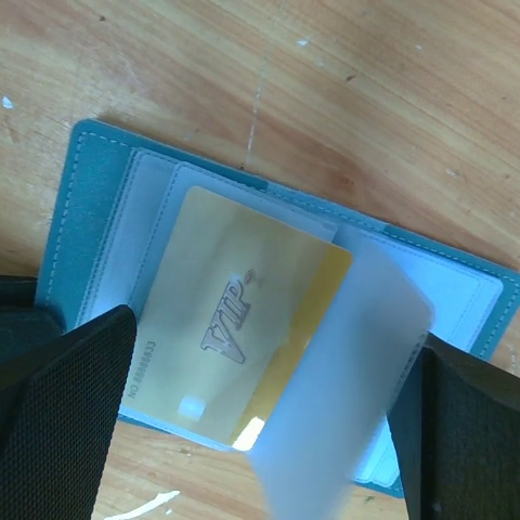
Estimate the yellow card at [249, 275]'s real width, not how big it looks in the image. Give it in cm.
I'd estimate 5.2 cm.
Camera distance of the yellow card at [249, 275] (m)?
Depth: 0.142 m.
